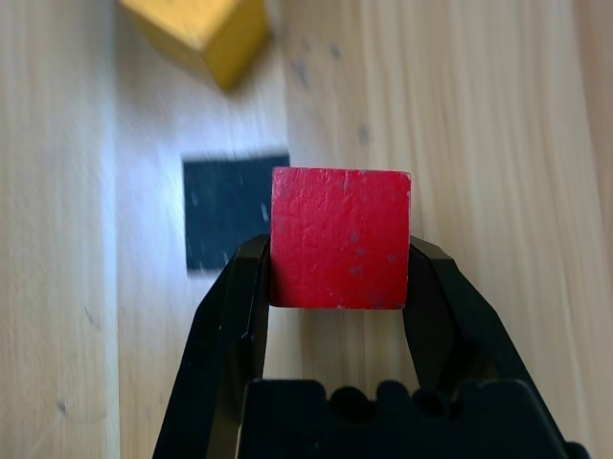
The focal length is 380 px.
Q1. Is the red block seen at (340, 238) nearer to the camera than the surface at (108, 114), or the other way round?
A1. red block seen at (340, 238)

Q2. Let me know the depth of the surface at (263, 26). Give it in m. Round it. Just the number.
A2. 0.17

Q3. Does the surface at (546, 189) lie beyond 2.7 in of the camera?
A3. Yep.

